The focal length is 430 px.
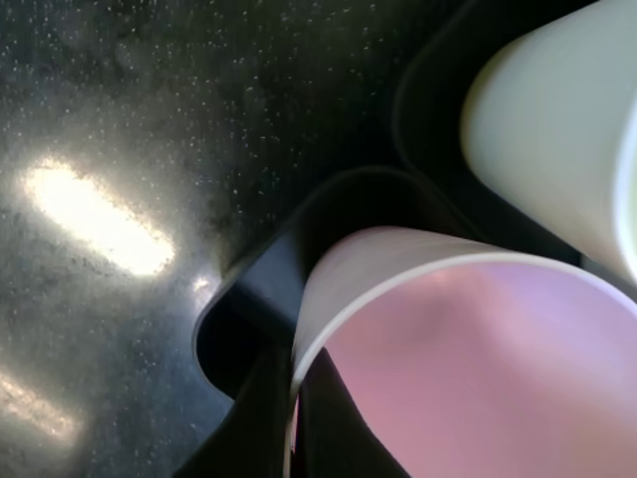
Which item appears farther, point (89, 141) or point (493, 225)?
point (493, 225)

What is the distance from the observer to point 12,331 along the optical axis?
154 mm

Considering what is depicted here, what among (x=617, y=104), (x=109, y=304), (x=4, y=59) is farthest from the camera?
(x=109, y=304)

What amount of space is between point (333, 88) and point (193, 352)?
11.7 cm

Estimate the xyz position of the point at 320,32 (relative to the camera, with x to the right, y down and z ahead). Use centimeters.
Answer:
(0.0, -7.2, 15.0)

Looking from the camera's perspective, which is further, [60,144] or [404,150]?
[404,150]

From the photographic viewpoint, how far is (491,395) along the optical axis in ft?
0.46

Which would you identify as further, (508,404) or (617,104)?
(508,404)

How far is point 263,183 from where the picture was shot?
0.16 m

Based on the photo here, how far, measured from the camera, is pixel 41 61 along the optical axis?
13.3 cm

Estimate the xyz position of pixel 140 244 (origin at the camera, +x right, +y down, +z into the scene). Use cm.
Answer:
(-6.7, 0.2, 15.6)

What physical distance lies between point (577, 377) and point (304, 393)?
0.09 metres

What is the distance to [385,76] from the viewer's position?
15.9 cm

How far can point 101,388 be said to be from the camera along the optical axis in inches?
6.60

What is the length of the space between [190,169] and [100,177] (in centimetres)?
3.2

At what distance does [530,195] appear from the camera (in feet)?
0.43

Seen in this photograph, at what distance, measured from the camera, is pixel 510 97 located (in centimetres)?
13.5

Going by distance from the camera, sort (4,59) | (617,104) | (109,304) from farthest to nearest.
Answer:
(109,304) → (4,59) → (617,104)

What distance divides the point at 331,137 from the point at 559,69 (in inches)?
2.85

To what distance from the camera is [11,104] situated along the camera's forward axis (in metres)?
0.13

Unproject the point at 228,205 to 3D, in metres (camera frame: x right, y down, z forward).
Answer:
(-0.034, -0.013, 0.159)

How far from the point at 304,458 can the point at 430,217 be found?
12.9 cm
